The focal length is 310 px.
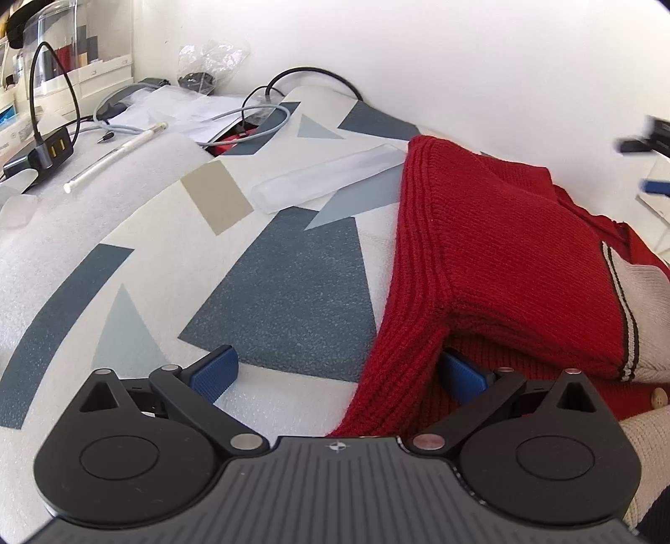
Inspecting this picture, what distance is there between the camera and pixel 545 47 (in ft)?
0.82

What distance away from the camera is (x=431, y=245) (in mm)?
171

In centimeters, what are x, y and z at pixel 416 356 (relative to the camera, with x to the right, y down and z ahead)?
(3.5, 3.5, 13.2)

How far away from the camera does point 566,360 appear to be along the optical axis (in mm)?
143

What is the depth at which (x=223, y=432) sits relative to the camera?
6.3 centimetres

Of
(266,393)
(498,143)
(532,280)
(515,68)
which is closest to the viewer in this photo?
(266,393)

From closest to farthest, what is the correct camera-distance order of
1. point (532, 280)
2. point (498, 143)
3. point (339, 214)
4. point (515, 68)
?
point (532, 280) < point (339, 214) < point (515, 68) < point (498, 143)

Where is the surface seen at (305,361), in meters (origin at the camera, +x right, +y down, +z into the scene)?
(-0.016, 0.043, 0.156)

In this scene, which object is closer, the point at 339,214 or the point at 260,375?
the point at 260,375

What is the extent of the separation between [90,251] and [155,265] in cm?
5.0

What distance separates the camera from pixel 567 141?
32.7cm

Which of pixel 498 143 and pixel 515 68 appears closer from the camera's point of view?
pixel 515 68

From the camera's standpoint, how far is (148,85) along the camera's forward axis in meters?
0.37

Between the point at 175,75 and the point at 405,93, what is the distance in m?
0.38

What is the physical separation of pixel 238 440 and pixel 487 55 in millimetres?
452

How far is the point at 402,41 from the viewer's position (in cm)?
31.5

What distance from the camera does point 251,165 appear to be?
274 millimetres

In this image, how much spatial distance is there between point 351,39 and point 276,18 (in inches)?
4.47

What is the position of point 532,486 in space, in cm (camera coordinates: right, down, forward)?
(3.7, 4.0, 4.0)

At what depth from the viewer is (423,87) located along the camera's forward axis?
35.3 cm

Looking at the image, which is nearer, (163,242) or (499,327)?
(499,327)

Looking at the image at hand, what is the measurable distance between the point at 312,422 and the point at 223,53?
19.63 inches

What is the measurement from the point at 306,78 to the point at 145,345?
400mm
